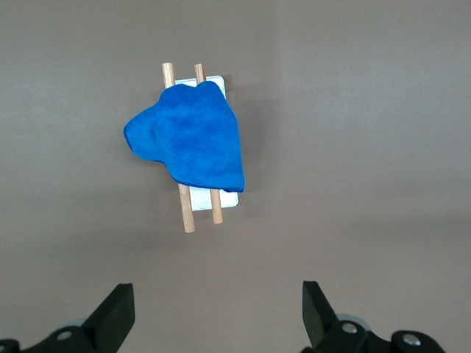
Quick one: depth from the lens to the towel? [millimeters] roughly 388 millimetres
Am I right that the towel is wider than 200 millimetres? no
